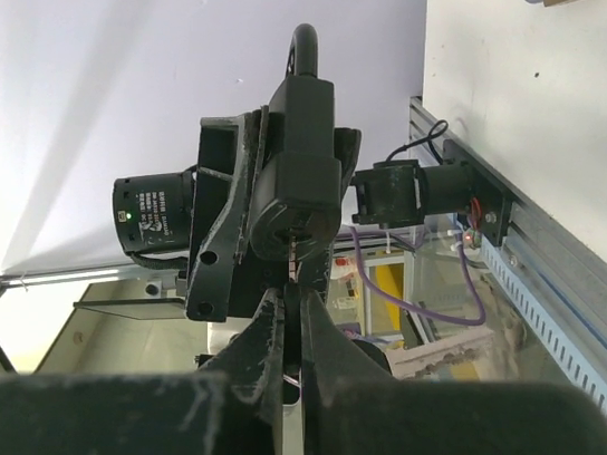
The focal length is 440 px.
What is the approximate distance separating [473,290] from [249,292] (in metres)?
0.402

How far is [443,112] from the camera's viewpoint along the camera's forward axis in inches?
25.35

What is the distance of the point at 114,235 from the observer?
926 mm

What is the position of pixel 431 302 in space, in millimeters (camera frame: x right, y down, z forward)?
(260, 154, 882)

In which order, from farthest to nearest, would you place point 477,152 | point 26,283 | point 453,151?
point 26,283
point 453,151
point 477,152

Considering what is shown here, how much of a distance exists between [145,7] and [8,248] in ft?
1.953

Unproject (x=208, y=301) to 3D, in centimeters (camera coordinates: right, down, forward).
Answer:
(-4.8, 3.7, 21.6)

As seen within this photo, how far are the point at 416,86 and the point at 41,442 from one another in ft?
2.807

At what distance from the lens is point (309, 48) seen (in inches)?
6.48

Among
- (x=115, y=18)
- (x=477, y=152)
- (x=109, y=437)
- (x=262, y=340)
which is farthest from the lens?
(x=115, y=18)

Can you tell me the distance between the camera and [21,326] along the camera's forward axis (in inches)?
109.75

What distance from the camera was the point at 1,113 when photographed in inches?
31.02

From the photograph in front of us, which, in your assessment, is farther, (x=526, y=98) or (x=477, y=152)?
(x=477, y=152)

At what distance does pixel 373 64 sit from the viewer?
0.785 metres

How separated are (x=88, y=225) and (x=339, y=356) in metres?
0.944

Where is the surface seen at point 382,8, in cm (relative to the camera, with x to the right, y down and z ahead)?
(13.2, -36.9, 74.2)

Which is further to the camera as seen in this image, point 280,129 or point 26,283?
point 26,283

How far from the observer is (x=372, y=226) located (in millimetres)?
941

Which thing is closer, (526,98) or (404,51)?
(526,98)

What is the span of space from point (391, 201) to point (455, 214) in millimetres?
173

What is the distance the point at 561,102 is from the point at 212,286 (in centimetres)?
32.2

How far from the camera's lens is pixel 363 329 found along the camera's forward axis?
2.399 m

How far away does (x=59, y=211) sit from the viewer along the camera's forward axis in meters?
0.890
